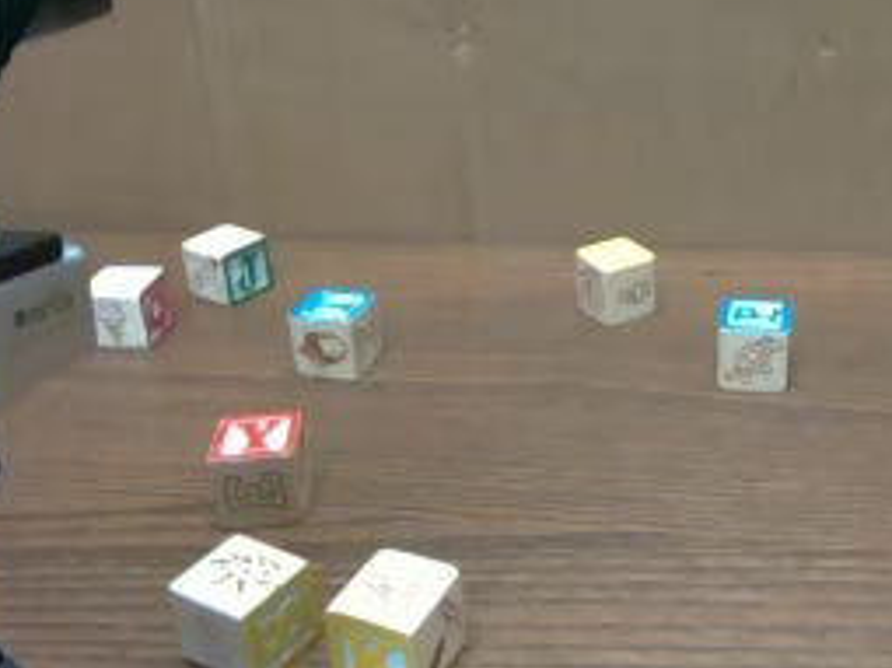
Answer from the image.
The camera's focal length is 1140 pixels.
Question: Tell me how far into the scene the blue-topped cube at (337, 313) sits, measured from the camera. Give it in millimetres. Answer in JSON.
Answer: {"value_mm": 503}

Question: Measured side to side, is the cream cube at (246, 592) larger than 80 mm? Answer in JSON.
Answer: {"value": false}

Question: width check, the red-edged cube at (260, 466) vs 20 mm: is it wider
Answer in JSON.
Answer: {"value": true}

Question: how wide is the blue-topped cube at (337, 313), more than 80 mm? Answer in JSON.
Answer: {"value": false}

